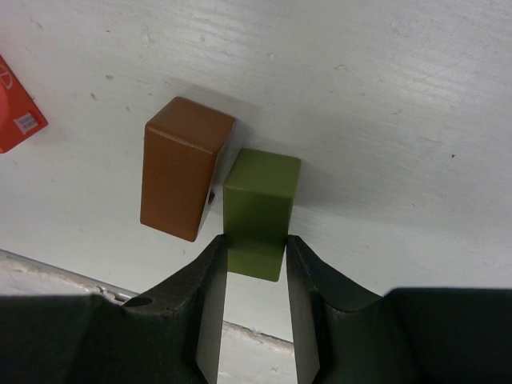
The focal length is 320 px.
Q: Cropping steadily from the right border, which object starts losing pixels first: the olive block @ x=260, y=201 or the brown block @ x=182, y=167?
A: The olive block.
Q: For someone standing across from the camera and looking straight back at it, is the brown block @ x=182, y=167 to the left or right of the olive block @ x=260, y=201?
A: Right.
